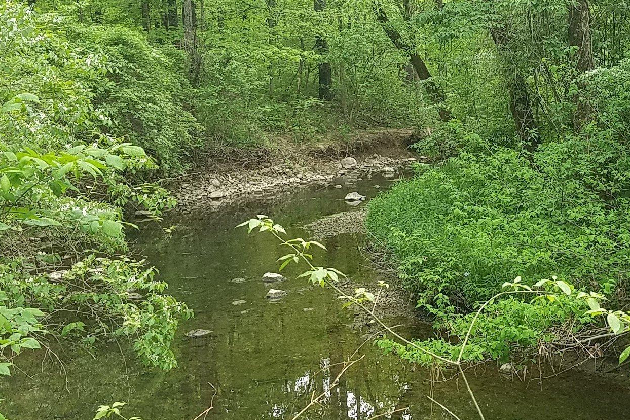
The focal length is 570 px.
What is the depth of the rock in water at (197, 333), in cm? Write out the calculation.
Endpoints: (185, 335), (213, 331)
Real span ≈ 39.8 cm
Apparent span = √((213 − 185)² + (335 − 331)²) = 28 px
Distance = focal length × real span / apparent span = 570 × 39.8 / 28 = 810.2 cm
